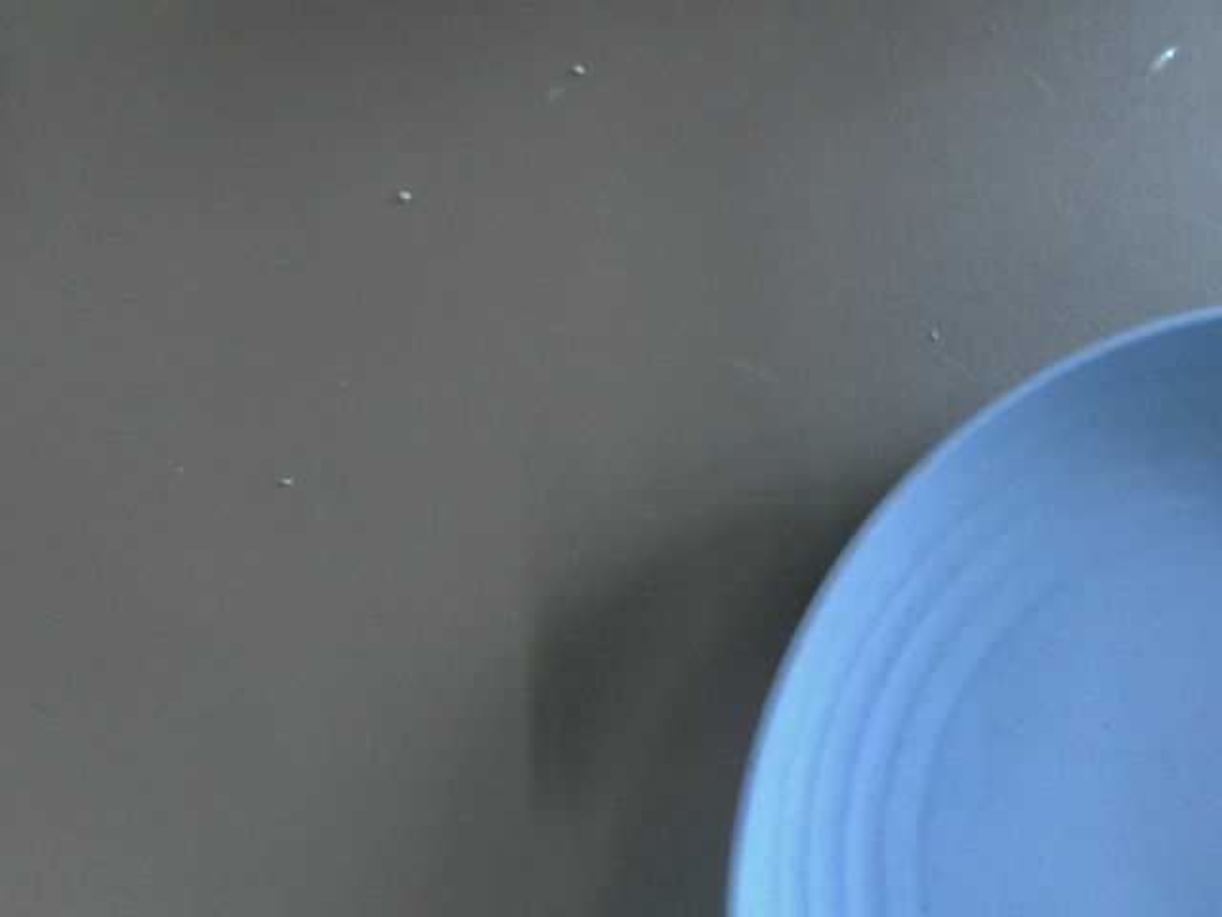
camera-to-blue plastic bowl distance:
187mm.
